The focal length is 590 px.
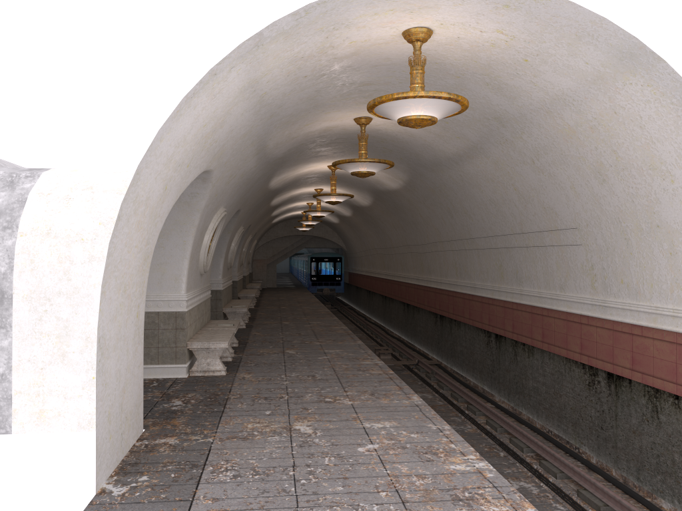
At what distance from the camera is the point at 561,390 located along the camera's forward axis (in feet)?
29.8

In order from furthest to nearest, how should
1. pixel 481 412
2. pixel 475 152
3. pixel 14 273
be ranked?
pixel 481 412
pixel 475 152
pixel 14 273

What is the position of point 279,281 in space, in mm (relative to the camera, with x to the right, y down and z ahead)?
(-4752, 1978, 45554)

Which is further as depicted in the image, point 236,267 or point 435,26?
point 236,267

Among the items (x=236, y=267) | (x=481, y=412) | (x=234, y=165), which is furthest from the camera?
(x=236, y=267)

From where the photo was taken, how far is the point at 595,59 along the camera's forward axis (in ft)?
17.9

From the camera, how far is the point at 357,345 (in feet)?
39.0

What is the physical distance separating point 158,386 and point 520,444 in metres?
5.22

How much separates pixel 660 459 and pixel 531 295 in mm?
3552

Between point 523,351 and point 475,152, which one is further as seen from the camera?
point 523,351

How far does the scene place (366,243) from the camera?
25986 mm

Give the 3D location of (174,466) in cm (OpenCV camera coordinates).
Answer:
(-140, 178, 499)

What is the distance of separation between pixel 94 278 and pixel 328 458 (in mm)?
2958

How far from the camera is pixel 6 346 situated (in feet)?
19.3

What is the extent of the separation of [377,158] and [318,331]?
4.43m

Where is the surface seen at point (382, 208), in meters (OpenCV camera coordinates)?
(1.30, -1.46, 18.38)

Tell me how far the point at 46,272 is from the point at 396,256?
15370 millimetres

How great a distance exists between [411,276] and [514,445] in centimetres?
1007

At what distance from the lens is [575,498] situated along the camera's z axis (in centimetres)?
688

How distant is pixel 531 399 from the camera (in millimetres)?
10131

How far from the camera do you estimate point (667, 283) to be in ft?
21.1

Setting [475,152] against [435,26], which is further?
[475,152]

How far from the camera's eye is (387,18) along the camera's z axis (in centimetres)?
544
